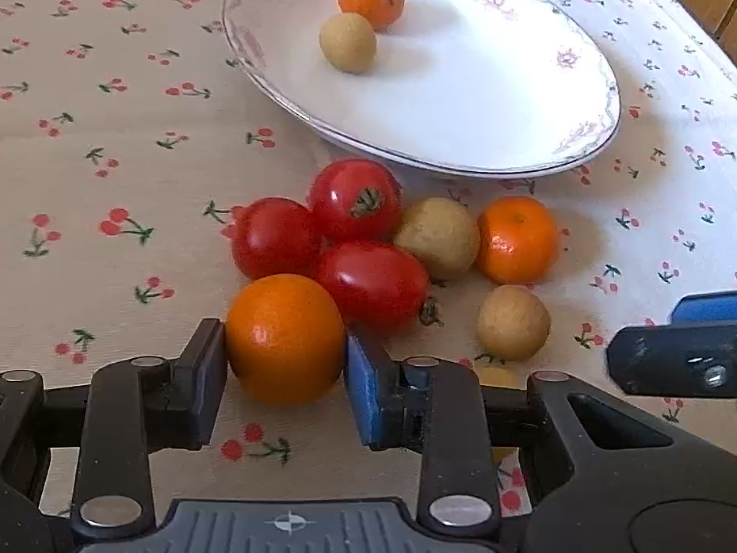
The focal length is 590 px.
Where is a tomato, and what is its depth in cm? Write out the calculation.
Position in the image: (372, 286)
Endpoints: (317, 258), (420, 311)
Span in pixels = √((420 - 317)² + (311 - 258)²) = 116 px
True span ≈ 3.6 cm
Depth = focal length × true span / span in pixels = 590 × 3.6 / 116 = 18.3 cm
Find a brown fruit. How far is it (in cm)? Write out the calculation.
Position in the image: (349, 42)
Endpoints: (347, 13), (347, 73)
Span in pixels = 73 - 13 = 60 px
True span ≈ 2.8 cm
Depth = focal length × true span / span in pixels = 590 × 2.8 / 60 = 27.5 cm
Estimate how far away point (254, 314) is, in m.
0.141
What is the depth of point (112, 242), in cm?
19.8
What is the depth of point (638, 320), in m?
0.202
